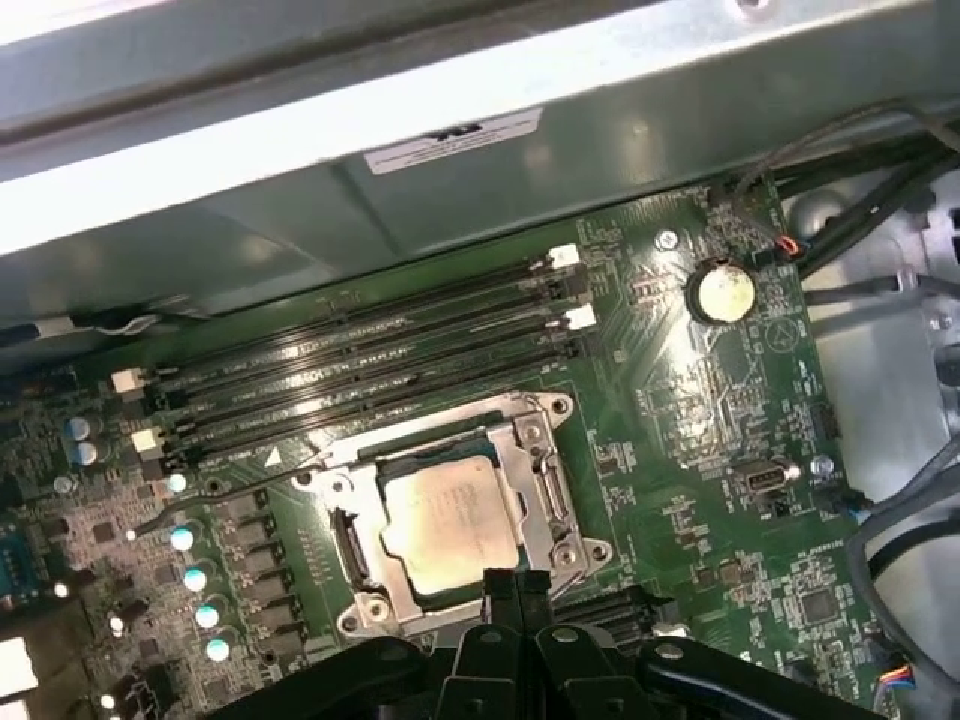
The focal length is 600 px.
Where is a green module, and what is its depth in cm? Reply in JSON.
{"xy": [624, 348], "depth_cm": 21.2}
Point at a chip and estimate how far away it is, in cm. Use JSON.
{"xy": [821, 608], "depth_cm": 22.0}
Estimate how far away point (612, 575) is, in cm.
21.7
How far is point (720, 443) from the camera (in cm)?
21.5
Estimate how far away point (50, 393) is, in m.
0.207
